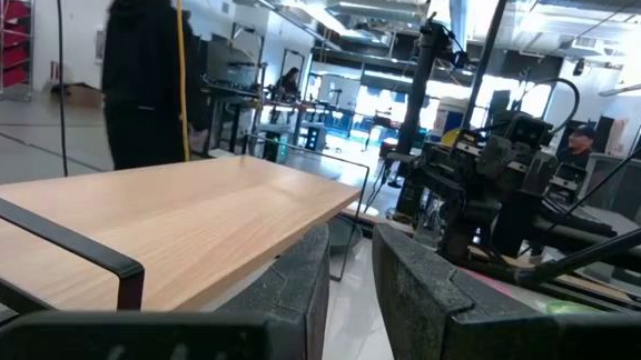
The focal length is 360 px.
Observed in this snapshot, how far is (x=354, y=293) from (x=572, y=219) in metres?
0.74

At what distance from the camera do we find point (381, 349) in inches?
15.62

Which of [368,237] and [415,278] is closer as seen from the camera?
[415,278]

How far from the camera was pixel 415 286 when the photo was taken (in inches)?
2.73

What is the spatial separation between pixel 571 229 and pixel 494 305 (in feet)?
3.49

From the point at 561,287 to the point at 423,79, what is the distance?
0.67m

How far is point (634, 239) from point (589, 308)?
157 millimetres

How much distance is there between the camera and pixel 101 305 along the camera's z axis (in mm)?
170

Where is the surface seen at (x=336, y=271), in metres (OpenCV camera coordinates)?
(0.025, 0.143, 0.562)

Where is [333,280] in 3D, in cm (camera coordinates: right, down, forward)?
(1.9, 15.0, 53.5)

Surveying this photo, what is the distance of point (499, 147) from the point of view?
1.726 ft

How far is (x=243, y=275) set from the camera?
0.22 meters

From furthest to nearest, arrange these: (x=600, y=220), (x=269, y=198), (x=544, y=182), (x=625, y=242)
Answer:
(x=600, y=220) > (x=625, y=242) > (x=544, y=182) > (x=269, y=198)

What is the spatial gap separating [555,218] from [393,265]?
1.05m

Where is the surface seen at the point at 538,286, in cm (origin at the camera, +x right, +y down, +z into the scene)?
(40.3, 19.7, 66.4)

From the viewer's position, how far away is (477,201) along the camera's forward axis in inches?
26.48

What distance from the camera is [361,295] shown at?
50.5cm

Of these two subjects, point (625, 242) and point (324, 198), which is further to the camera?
point (625, 242)

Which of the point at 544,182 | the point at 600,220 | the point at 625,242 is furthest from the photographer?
the point at 600,220

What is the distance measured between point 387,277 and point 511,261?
790mm

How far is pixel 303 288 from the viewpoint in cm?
6.6

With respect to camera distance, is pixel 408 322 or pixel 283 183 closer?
pixel 408 322

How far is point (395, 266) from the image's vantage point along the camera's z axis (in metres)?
0.08
